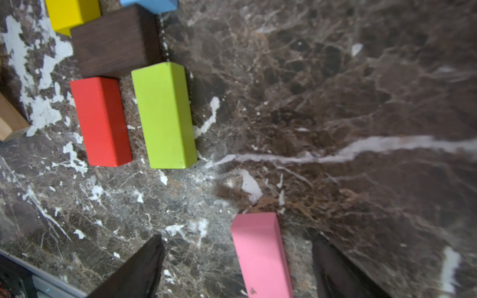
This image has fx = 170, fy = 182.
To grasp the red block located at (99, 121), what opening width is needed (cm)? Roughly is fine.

3 centimeters.

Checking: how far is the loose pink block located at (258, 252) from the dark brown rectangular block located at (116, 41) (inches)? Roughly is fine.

6 inches.

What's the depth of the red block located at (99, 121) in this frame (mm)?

120 millimeters.

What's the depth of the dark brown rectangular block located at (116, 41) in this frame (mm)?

102 millimeters.

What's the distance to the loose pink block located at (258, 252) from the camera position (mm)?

106 millimeters.

